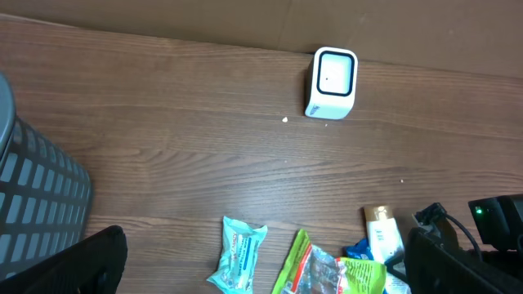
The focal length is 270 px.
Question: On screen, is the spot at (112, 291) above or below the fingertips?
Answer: Below

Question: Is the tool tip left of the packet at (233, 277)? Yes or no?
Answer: No

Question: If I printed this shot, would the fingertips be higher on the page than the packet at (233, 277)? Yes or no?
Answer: Yes

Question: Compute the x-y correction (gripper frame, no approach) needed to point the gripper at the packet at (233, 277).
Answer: 46 mm to the left and 297 mm down

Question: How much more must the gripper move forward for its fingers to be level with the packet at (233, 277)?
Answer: 215 mm

